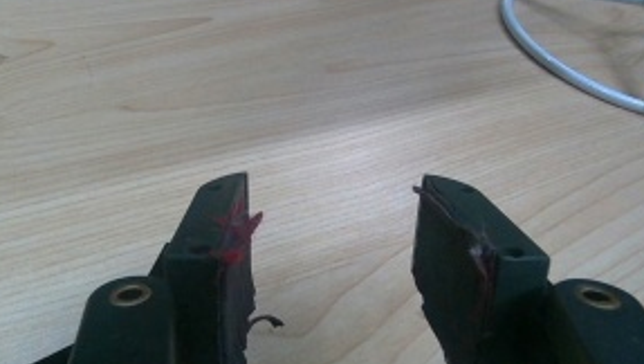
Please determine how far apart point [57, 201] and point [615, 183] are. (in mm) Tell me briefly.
Point [615, 183] lies at a distance from point [57, 201] of about 212 millimeters.
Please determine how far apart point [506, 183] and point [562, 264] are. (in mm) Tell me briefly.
Point [562, 264] lies at a distance from point [506, 183] of about 38 millimeters.
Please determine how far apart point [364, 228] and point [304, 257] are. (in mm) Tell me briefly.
Point [304, 257] lies at a distance from point [364, 228] of about 25 millimeters.
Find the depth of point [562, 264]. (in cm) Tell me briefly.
Point [562, 264] lies at roughly 17.2 centimeters from the camera.
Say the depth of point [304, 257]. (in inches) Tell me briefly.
Point [304, 257] has a depth from the camera of 6.1 inches.
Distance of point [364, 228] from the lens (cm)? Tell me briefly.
The estimated depth of point [364, 228] from the camera is 16.6 centimeters.
